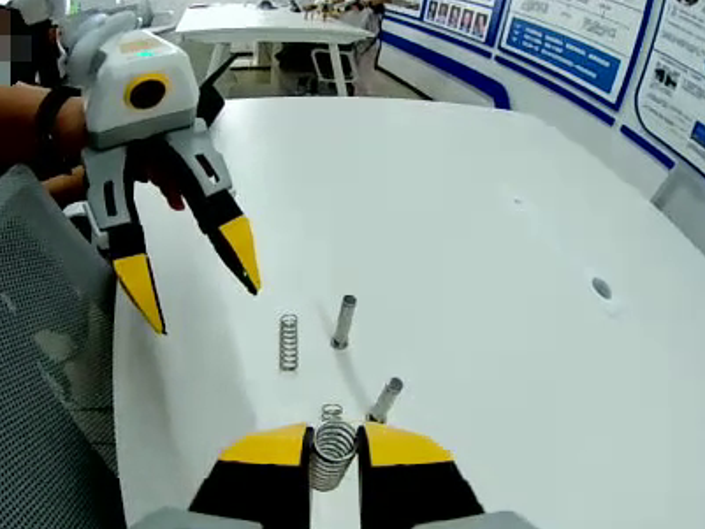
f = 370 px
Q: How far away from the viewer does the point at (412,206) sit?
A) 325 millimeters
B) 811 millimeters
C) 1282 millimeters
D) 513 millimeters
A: D) 513 millimeters
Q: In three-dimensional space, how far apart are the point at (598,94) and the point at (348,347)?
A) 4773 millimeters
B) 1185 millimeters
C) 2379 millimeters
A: C) 2379 millimeters
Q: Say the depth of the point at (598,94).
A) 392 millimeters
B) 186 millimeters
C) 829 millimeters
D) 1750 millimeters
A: D) 1750 millimeters
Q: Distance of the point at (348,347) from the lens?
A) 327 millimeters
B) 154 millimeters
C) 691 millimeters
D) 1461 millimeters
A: A) 327 millimeters
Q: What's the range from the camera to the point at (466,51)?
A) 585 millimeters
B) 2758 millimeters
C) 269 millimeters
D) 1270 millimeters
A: B) 2758 millimeters
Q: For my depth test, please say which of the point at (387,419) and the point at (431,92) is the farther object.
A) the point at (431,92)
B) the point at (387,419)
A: A) the point at (431,92)
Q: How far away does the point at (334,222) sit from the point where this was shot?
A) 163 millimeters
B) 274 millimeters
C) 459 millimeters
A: C) 459 millimeters
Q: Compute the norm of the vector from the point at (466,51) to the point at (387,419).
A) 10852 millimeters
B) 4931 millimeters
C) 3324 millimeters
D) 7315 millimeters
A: C) 3324 millimeters
